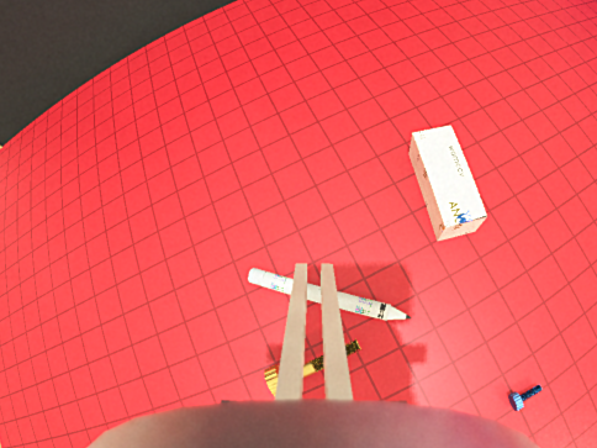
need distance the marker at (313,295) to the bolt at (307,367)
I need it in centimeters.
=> 5.1
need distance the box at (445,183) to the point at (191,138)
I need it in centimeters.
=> 23.7
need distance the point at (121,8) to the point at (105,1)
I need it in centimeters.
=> 2.7
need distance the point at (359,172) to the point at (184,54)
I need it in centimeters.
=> 26.4
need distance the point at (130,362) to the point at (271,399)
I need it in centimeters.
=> 12.8
